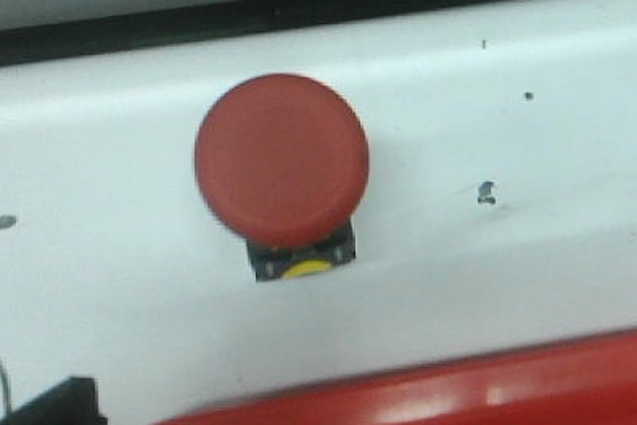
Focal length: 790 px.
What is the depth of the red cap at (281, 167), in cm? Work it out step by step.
Actual size ≈ 4.0 cm
Edge pixels: (281, 74), (281, 247)
Size in pixels = 247 − 74 = 173 px
Distance = focal length × actual size ÷ size in pixels = 790 × 4.0 ÷ 173 = 18.3 cm
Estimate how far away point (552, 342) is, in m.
0.246
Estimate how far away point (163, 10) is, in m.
0.255
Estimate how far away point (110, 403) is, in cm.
23.4
